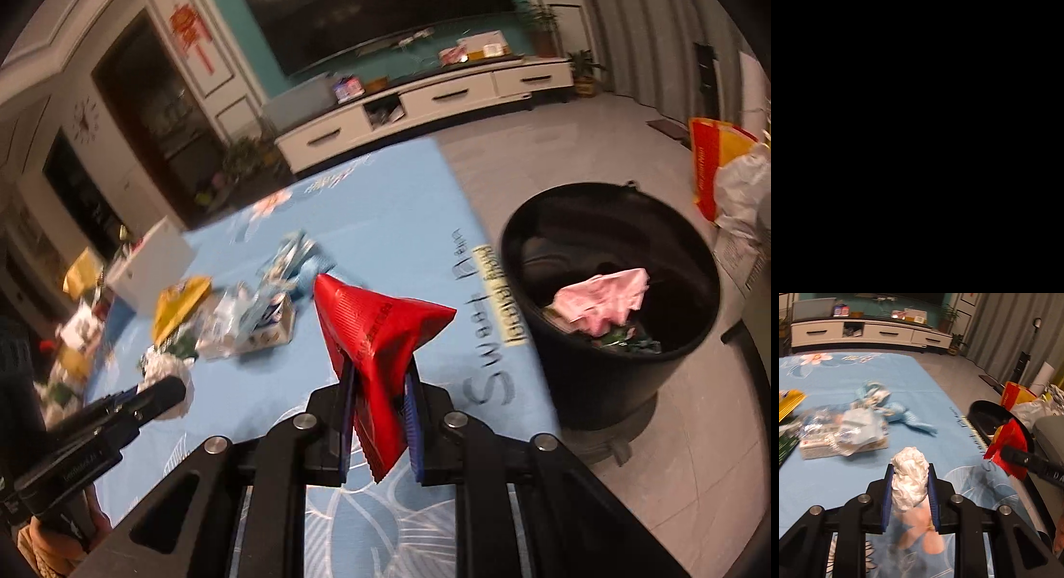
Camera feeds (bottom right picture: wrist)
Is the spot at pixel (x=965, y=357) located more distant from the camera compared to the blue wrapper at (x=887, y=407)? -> yes
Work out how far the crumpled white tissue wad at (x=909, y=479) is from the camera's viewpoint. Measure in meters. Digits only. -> 0.10
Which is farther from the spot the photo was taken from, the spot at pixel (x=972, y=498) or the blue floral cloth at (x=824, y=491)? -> spot at pixel (x=972, y=498)
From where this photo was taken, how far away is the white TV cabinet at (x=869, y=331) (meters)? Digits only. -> 1.43
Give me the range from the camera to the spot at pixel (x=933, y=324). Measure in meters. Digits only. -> 1.91
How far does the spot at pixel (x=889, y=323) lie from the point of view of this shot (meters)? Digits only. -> 1.45
